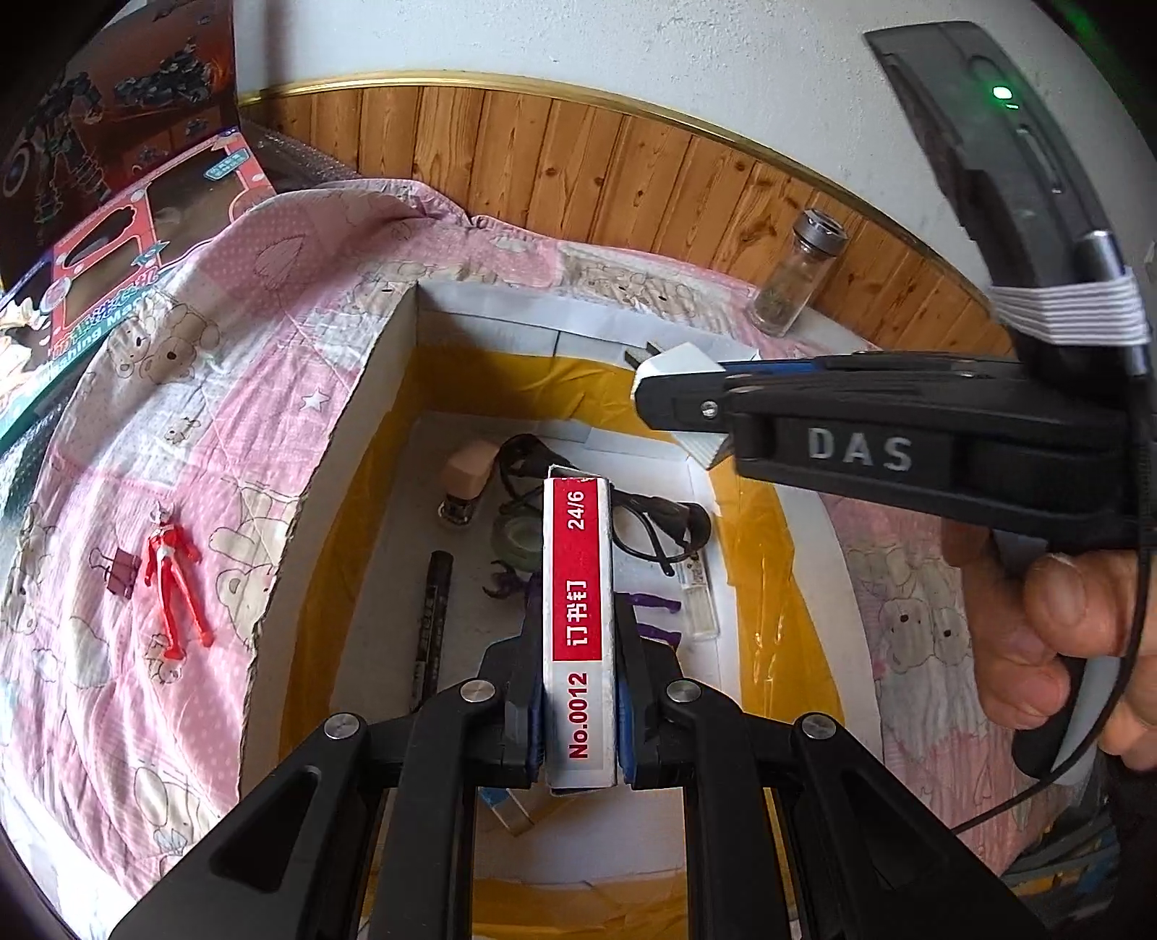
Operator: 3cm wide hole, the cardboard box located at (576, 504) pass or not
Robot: yes
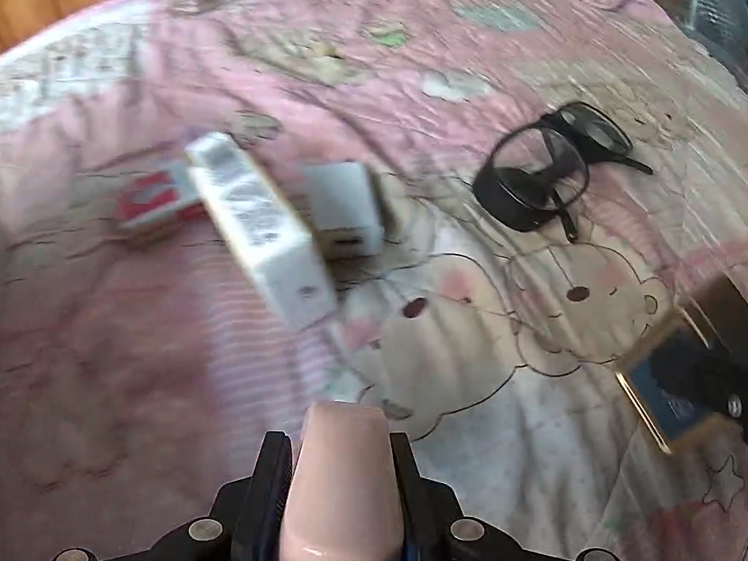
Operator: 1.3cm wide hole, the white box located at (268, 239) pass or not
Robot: no
